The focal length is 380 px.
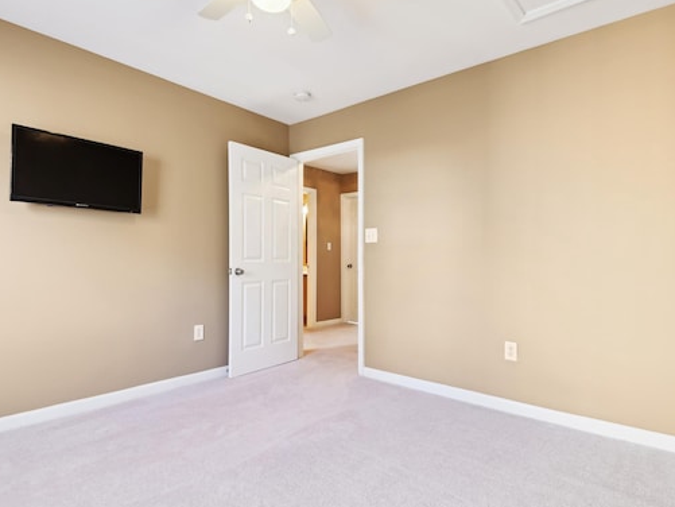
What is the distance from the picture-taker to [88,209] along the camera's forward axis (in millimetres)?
2636

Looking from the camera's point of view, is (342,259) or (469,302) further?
(342,259)

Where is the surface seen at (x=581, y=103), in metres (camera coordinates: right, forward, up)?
(1.52, 2.40, 0.94)

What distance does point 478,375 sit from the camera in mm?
2793

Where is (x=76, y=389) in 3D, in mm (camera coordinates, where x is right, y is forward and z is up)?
(-1777, 2568, -920)

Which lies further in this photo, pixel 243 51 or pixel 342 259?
pixel 342 259

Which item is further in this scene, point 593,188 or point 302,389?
point 302,389

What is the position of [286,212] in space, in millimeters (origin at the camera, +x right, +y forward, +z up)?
(-528, 3902, 419)

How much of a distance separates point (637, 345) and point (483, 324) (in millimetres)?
881

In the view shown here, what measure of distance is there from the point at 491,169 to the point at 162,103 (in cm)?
261

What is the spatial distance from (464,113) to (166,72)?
7.58 feet

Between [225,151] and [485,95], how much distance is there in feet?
7.37

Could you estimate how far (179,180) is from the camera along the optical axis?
10.4ft

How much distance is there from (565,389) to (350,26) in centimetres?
263

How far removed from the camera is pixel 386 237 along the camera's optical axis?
11.0 ft

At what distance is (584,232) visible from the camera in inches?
93.6

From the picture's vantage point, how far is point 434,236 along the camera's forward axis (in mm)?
3054

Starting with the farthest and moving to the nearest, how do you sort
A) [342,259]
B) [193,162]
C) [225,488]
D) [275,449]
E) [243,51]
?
[342,259] > [193,162] > [243,51] > [275,449] > [225,488]

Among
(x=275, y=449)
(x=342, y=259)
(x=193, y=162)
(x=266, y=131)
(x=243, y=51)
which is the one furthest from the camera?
(x=342, y=259)

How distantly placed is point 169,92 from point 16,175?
131 cm

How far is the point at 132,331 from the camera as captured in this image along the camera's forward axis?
287 centimetres

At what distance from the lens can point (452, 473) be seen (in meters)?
1.86

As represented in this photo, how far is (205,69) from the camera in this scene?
2890mm
